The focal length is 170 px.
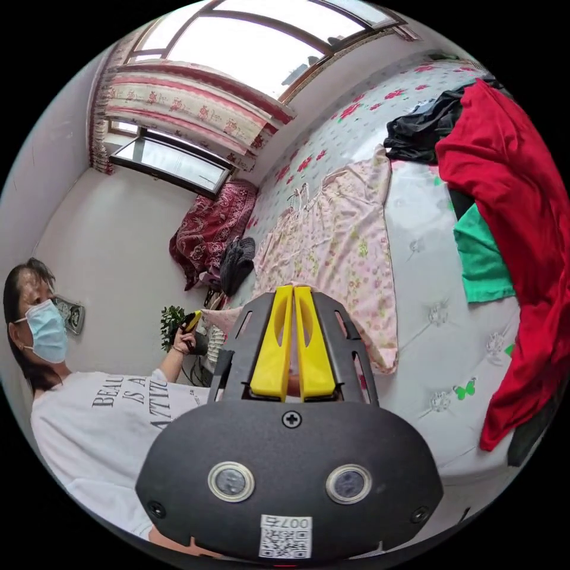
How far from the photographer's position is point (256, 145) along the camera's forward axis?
44.83 inches

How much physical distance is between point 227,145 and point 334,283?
1591 mm

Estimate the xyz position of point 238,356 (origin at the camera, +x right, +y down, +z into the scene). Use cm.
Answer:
(-2.2, 3.0, 7.2)

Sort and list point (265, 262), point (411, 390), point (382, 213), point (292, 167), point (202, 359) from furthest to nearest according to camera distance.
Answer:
point (202, 359) > point (292, 167) > point (265, 262) > point (382, 213) > point (411, 390)

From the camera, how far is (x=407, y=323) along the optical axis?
226mm

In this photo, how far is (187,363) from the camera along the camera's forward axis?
1.307 meters

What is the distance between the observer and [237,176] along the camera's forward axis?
1502 mm

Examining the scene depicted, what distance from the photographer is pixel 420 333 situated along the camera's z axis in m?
0.202

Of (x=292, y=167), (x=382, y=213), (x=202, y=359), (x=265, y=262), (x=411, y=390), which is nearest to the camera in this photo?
(x=411, y=390)

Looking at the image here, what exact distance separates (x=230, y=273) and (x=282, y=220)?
0.424 m

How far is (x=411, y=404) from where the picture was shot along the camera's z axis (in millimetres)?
170

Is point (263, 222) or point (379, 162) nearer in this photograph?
point (379, 162)

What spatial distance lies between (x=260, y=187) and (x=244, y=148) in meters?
0.468

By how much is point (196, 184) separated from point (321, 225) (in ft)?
4.770

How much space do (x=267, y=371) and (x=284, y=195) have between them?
106.4cm

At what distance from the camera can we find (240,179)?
5.057 ft

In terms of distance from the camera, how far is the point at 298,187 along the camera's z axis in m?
0.792

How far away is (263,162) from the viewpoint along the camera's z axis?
4.419 feet

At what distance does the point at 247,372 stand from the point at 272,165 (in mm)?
1844

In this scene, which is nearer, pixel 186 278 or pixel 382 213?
pixel 382 213

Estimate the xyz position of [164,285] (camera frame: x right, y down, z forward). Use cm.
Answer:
(-118.8, -5.4, 137.1)

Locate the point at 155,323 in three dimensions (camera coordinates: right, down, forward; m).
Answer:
(-1.215, 0.297, 1.260)

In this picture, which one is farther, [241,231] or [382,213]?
[241,231]
